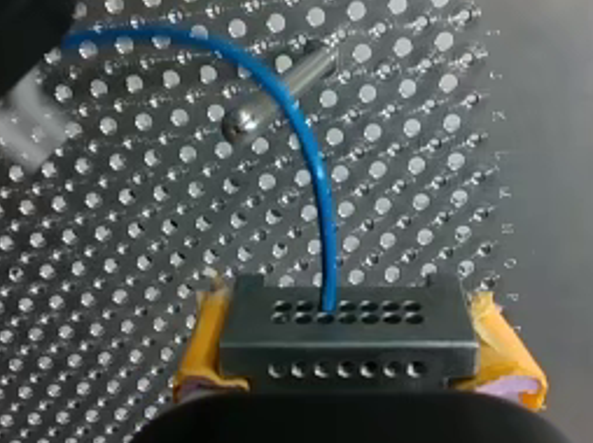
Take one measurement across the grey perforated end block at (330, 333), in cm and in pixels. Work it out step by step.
Actual span: about 4.0 cm
Opposite edges: (222, 333), (472, 333)
Span in pixels = 472 - 222 = 250 px
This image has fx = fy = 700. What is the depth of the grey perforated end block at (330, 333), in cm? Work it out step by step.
Depth = focal length * actual span / span in pixels = 700 * 4.0 / 250 = 11.2 cm
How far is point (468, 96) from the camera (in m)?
0.346
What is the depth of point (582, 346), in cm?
38.2
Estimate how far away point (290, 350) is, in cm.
11.0
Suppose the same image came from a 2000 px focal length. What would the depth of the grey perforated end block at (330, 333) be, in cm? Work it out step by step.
Depth = focal length * actual span / span in pixels = 2000 * 4.0 / 250 = 32.0 cm
